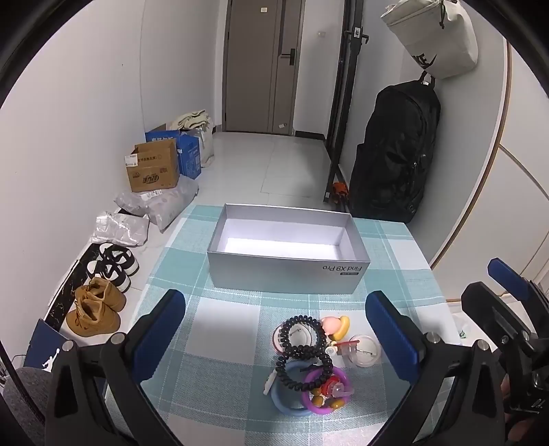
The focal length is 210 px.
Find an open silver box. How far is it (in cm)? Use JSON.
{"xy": [288, 271], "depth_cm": 22.7}
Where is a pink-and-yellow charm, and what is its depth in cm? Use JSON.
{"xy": [334, 324], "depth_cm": 20.1}
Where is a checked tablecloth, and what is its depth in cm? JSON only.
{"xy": [240, 326], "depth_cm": 21.6}
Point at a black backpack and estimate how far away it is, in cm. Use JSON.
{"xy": [394, 154], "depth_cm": 42.7}
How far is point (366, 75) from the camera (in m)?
0.83
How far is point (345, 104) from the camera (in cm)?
81.5
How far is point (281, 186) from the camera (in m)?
1.33
